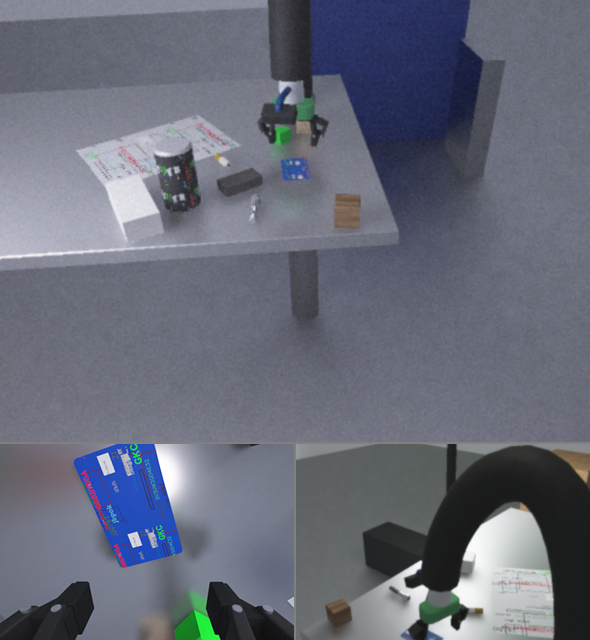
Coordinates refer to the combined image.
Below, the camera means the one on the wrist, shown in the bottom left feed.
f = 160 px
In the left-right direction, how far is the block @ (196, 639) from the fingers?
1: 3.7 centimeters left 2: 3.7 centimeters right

2

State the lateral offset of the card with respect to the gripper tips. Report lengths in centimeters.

1.4 centimeters left

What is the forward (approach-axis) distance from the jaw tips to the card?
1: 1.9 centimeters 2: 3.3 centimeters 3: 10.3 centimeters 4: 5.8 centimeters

2

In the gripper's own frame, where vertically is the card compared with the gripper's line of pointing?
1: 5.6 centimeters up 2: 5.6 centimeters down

1

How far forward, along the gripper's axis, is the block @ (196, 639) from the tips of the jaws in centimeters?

0.6 centimeters

